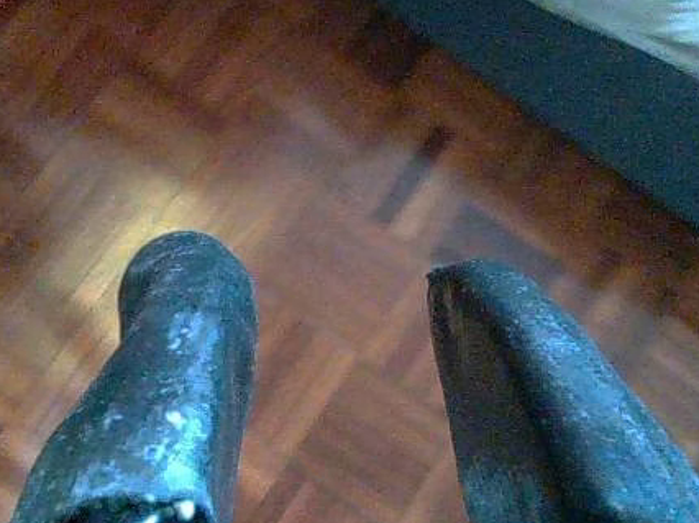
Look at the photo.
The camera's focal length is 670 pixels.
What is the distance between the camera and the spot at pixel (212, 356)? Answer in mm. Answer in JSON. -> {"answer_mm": 66}
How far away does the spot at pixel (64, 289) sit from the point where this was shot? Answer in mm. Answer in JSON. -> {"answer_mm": 647}
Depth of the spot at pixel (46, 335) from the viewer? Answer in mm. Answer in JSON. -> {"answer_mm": 643}
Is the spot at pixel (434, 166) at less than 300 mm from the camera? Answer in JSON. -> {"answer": false}
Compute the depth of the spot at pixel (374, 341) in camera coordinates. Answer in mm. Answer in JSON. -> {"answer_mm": 695}
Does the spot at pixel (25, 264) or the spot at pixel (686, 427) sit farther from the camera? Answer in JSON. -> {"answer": "spot at pixel (686, 427)"}
